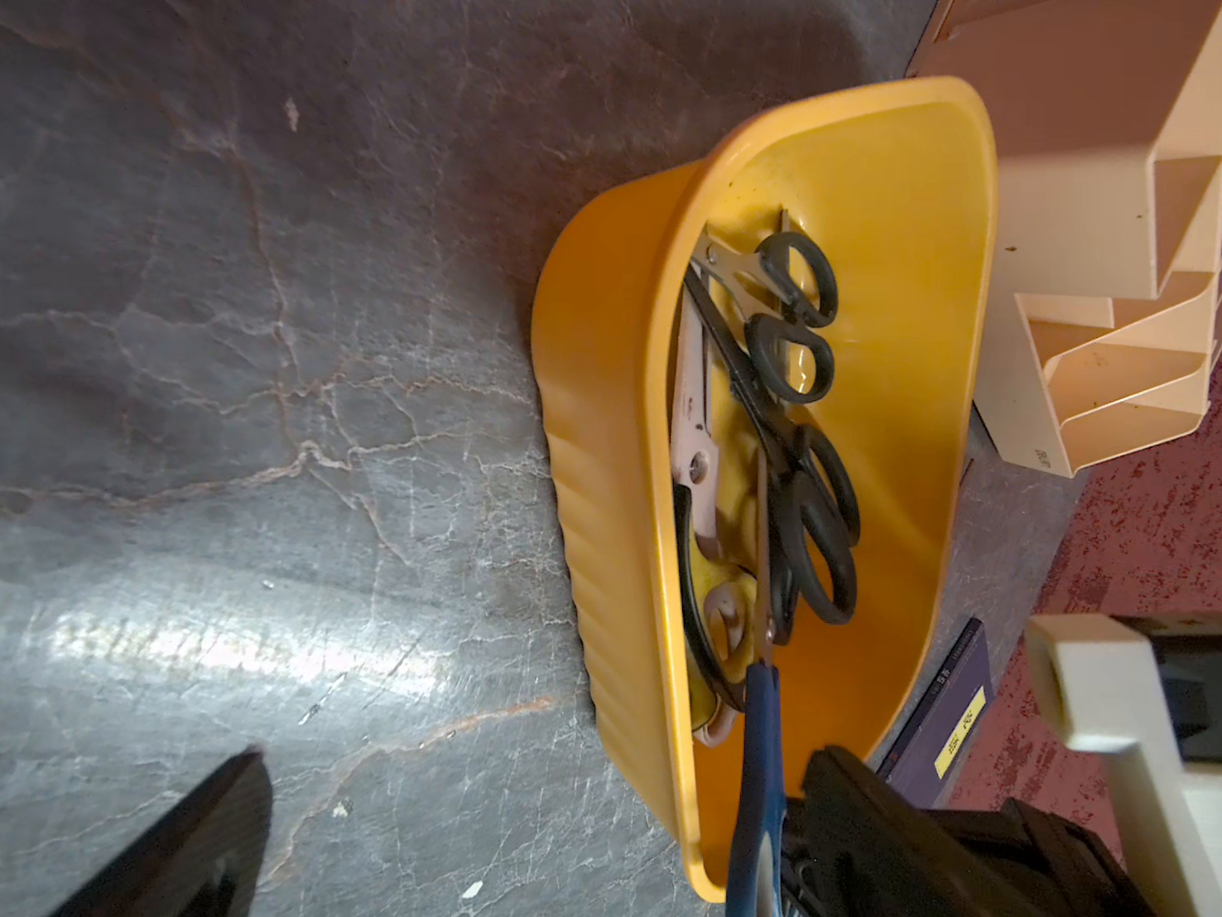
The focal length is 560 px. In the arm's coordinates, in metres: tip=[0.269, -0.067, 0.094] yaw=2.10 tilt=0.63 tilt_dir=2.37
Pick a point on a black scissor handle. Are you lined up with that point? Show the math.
Black scissor handle: pixel (767, 329)
Going straight down, the gripper lands at: (371, 571)
Gap right in the image ≈ 0.138 m
Gap up in the image ≈ 0.058 m
Image right, in the arm's axes = (cos(yaw), sin(yaw)) = (cos(2.10), sin(2.10)) = (-0.505, 0.863)
Image up, in the arm's axes = (-sin(yaw), cos(yaw)) = (-0.863, -0.505)
Move = gap right × image right + gap up × image up = 0.138 × (-0.505, 0.863) + 0.058 × (-0.863, -0.505) = (-0.120, 0.090) m
Target = tip + move = (0.269, -0.067) + (-0.120, 0.090) = (0.149, 0.023) m
Length of the move = √((-0.120)² + 0.090²) = 0.150 m
Lined up (within 0.02 m)? 0.150 ≥ 0.02, so no
